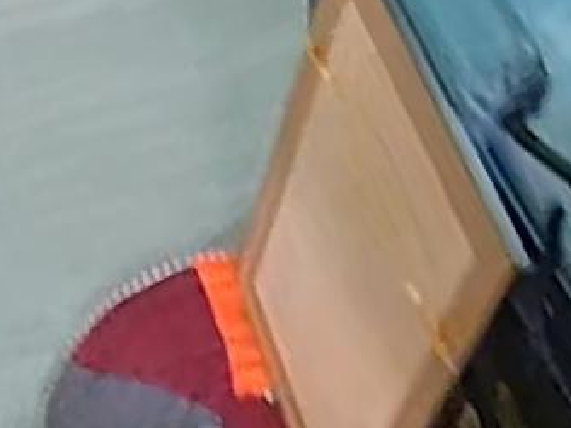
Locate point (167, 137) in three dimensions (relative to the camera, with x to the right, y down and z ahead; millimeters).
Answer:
(-158, -103, 1852)

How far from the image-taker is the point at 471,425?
1.498m

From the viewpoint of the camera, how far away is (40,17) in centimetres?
201.9

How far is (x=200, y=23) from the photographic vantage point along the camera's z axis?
1.968 m

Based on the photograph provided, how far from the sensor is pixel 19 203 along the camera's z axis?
179.6 cm

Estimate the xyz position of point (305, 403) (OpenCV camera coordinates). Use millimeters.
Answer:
(24, 221, 1572)

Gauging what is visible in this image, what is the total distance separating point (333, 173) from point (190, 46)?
1.944 feet

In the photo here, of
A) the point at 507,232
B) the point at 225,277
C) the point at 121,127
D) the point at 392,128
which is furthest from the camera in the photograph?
the point at 121,127

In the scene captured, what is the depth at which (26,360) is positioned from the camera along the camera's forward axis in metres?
1.653

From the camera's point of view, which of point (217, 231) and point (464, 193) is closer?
point (464, 193)

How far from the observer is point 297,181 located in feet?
4.929

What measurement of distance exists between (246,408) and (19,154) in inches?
19.25

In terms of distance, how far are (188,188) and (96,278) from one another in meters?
0.171

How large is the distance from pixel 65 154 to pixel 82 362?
1.077 feet

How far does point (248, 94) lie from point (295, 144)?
14.45 inches

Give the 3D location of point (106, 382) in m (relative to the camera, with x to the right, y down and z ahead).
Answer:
(-0.215, 0.204, 1.643)

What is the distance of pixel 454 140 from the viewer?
1.132 m

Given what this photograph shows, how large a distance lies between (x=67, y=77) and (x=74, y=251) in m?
0.312

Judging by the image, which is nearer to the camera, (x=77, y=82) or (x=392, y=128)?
(x=392, y=128)

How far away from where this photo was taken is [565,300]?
121.3 cm

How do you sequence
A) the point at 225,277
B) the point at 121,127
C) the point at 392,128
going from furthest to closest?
the point at 121,127 > the point at 225,277 > the point at 392,128

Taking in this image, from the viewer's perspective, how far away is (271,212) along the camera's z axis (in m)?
1.594

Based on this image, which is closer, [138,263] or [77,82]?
[138,263]
